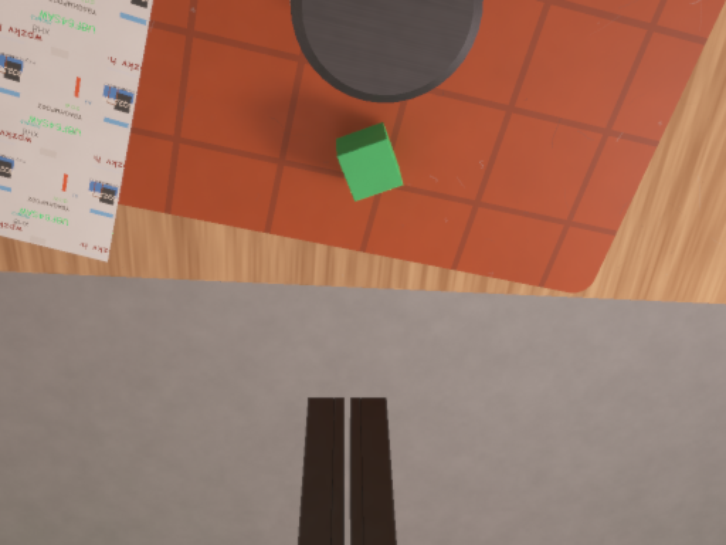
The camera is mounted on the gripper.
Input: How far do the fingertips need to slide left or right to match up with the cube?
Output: For the cube: 10 mm right.
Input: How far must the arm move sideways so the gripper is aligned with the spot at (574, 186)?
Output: Something like 130 mm right.
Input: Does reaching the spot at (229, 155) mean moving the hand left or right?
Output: Left, no doubt.
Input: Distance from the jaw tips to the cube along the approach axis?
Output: I'd say 264 mm.
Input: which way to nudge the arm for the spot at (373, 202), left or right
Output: Pretty sure it's right.
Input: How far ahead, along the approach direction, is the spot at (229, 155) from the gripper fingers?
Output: The spot at (229, 155): 289 mm.
